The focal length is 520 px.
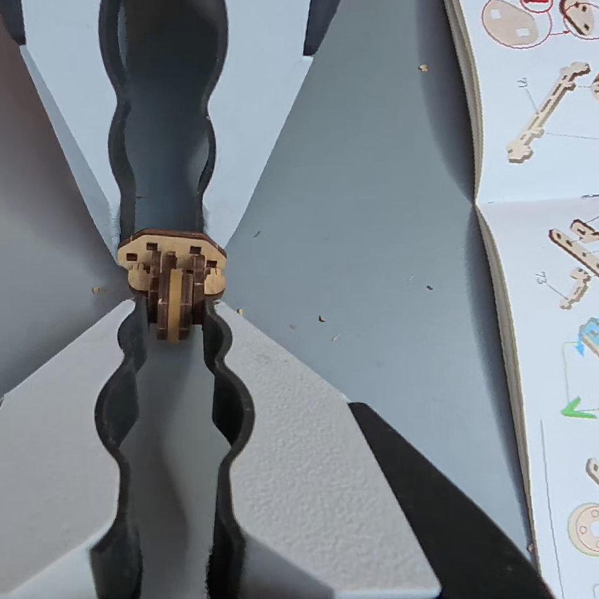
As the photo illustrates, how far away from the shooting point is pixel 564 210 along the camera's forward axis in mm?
195

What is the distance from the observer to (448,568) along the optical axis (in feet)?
0.229

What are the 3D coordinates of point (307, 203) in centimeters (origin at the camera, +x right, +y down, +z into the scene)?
(0.0, -3.1, 17.9)

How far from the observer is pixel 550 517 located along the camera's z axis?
0.168 metres

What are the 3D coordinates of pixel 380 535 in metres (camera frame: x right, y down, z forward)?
(0.010, 0.032, 0.073)

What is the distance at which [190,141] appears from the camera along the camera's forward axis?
176 mm

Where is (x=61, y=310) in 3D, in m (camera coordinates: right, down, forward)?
(-0.076, 0.003, 0.152)

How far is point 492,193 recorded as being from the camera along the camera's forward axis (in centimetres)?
19.2

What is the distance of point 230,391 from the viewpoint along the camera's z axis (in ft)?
0.325

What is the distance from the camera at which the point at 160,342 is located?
15.7cm

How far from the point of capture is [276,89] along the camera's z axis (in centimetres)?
13.3

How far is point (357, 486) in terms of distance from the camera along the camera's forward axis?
0.262ft
